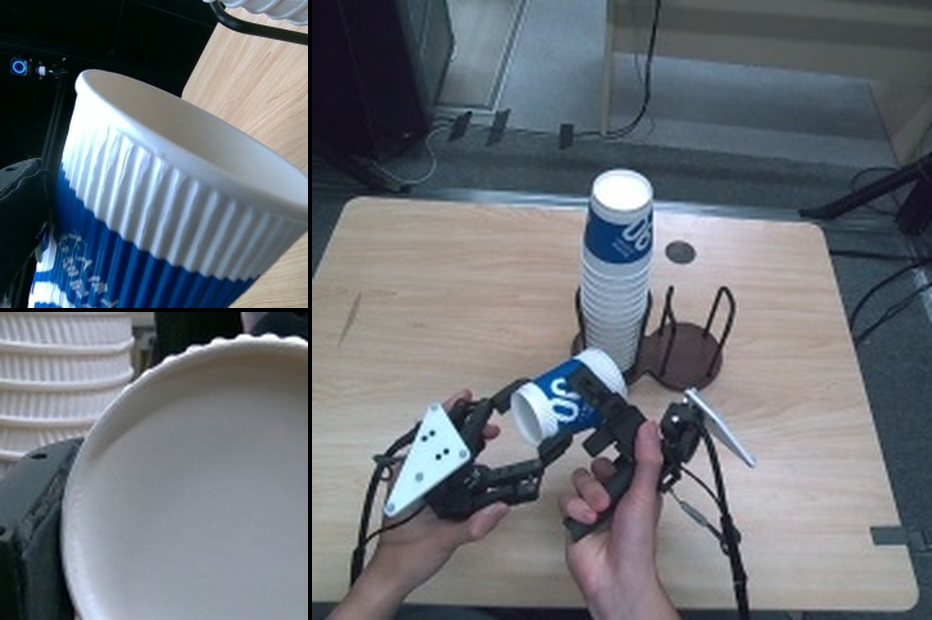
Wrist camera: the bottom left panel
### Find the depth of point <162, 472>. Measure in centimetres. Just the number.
8.9

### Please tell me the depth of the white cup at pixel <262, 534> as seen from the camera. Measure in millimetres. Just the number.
88

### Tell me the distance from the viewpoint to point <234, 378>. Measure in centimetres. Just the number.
8.7

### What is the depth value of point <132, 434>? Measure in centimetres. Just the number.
8.9

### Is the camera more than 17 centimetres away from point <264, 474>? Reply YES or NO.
NO

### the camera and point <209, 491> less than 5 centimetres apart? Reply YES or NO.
NO

